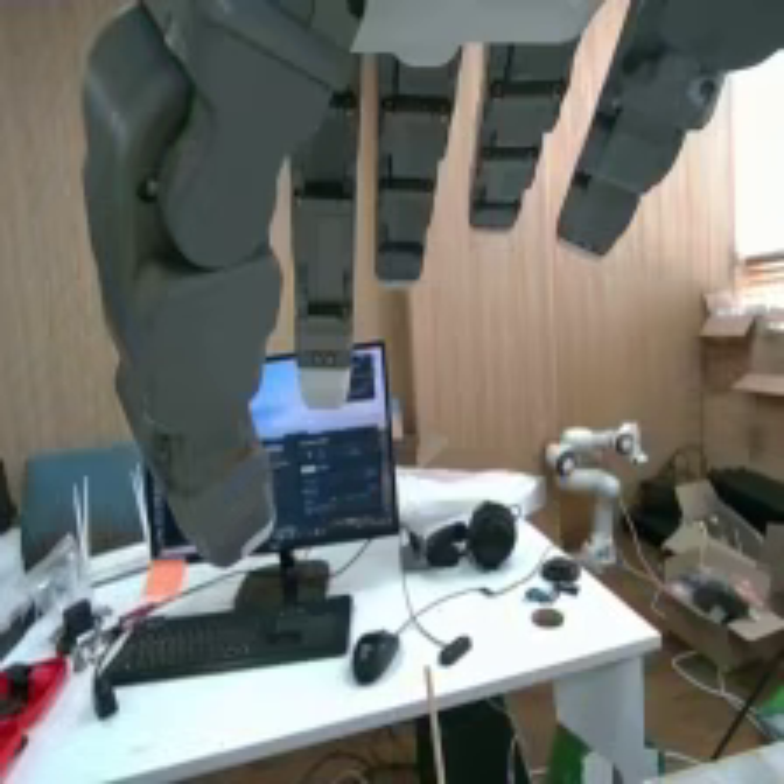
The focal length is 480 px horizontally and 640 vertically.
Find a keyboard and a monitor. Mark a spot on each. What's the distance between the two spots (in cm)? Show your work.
Keyboard: at (159, 649), depth ≈ 89.2 cm
Monitor: at (334, 470), depth ≈ 105.8 cm
Gap across the image ≈ 38.6 cm
Depth gap = 105.8 − 89.2 = 16.6 cm
Straight-line distance = √(gap across the image² + depth gap²) = √(38.6² + 16.6²) = 42.0 cm
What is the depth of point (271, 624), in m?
0.928
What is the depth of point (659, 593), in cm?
233.8
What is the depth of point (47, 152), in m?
2.430
